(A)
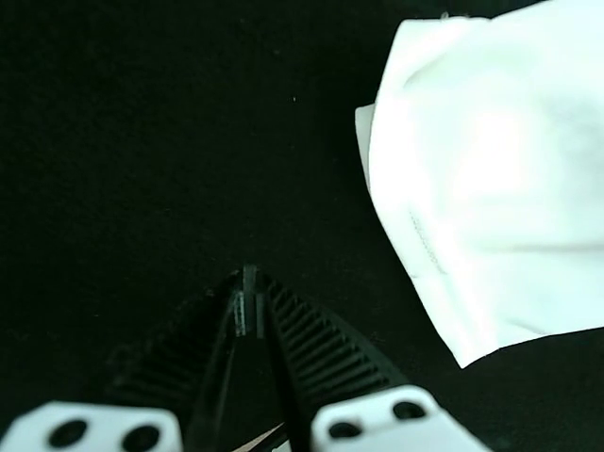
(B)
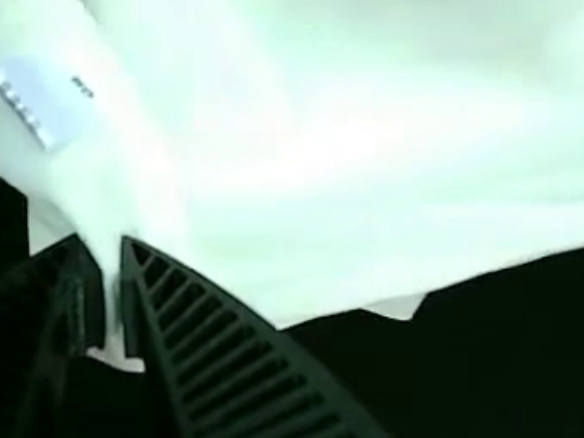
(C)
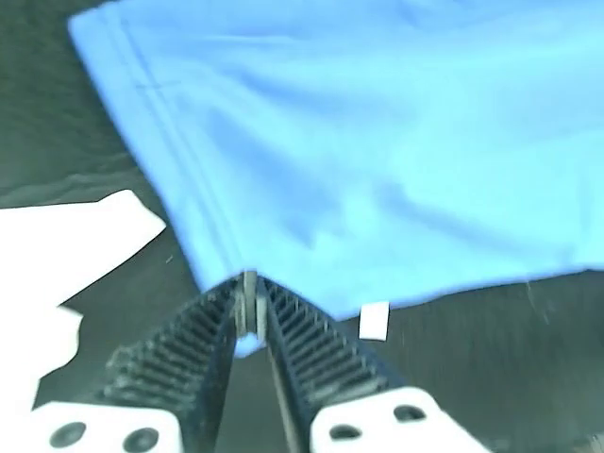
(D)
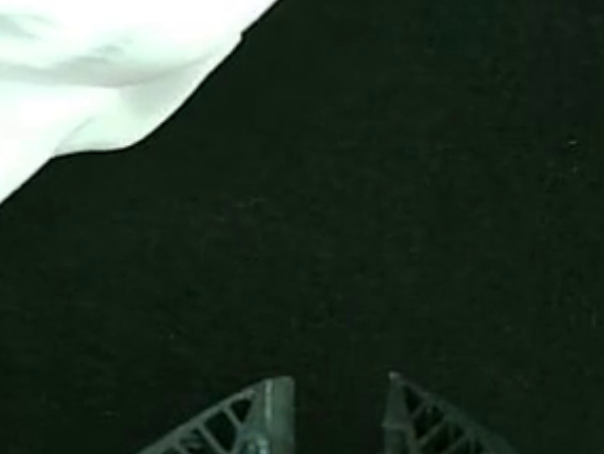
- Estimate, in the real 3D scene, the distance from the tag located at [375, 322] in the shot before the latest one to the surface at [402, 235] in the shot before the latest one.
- Approximately 4.4 centimetres.
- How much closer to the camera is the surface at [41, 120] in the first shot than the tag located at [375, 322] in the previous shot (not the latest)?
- 4.7 centimetres.
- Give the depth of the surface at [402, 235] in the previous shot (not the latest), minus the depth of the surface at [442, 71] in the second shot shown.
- 2.8 centimetres.
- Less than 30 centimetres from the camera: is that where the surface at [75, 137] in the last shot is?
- Yes.
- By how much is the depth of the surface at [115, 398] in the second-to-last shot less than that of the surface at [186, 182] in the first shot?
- 9.1 centimetres.
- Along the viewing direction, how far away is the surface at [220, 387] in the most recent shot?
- Approximately 24.7 centimetres.
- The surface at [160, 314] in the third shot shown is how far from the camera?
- Approximately 21.3 centimetres.
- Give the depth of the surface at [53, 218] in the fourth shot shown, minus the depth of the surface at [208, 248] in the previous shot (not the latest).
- 3.3 centimetres.
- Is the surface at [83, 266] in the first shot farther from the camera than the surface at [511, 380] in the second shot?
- No.
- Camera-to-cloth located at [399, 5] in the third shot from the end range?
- Approximately 17.5 centimetres.
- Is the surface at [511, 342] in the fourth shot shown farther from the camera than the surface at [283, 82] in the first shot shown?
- Yes.
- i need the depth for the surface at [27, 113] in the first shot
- Approximately 15.9 centimetres.
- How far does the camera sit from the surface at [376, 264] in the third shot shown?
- Approximately 20.8 centimetres.
